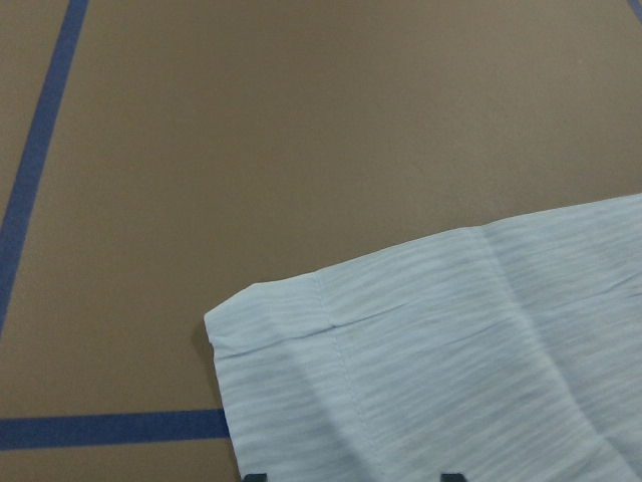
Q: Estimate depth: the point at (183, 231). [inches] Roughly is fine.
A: about 8in
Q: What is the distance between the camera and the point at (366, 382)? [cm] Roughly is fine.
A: about 18cm
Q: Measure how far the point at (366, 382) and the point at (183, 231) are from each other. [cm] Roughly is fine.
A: about 10cm
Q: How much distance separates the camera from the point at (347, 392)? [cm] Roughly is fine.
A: about 18cm
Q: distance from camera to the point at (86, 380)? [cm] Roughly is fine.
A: about 17cm
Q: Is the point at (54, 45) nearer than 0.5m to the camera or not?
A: yes
